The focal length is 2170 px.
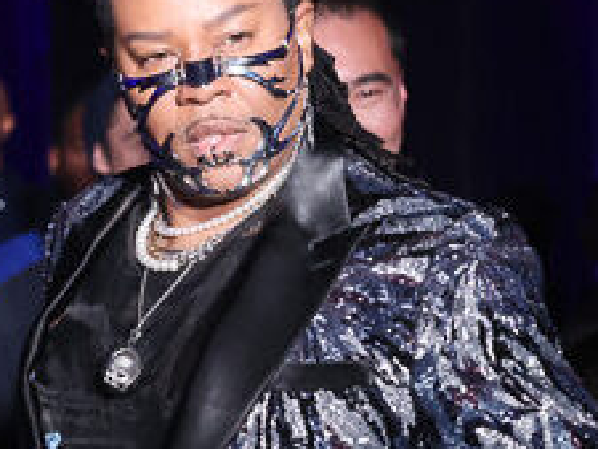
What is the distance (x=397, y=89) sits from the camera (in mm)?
2534

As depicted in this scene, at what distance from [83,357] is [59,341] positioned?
1.6 inches

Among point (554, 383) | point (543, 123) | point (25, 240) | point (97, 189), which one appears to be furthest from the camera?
point (543, 123)

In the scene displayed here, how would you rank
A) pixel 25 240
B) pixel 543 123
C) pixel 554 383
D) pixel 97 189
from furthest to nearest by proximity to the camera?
pixel 543 123 → pixel 25 240 → pixel 97 189 → pixel 554 383

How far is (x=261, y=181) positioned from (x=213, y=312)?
0.11 metres

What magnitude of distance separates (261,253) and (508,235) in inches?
7.3

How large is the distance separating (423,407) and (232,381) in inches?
5.5

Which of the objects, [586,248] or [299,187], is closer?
[299,187]

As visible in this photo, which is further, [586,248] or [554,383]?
[586,248]

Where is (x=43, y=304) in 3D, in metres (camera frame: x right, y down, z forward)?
(-0.21, 0.07, 1.81)

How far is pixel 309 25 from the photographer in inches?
67.3

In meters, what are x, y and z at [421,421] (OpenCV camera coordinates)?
(0.09, 0.14, 1.54)

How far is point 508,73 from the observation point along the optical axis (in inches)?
210

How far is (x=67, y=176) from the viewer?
11.9 ft

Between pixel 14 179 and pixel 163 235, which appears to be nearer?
pixel 163 235

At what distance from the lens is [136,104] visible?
1614 millimetres

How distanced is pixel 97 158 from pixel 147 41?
143 centimetres

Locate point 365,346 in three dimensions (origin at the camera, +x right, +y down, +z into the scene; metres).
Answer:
(0.05, 0.09, 1.54)

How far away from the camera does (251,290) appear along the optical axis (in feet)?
5.22

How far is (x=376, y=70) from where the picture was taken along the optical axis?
2.50 metres

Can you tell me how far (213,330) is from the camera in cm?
159

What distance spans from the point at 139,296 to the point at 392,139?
34.7 inches

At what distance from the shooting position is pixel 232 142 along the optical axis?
5.30ft
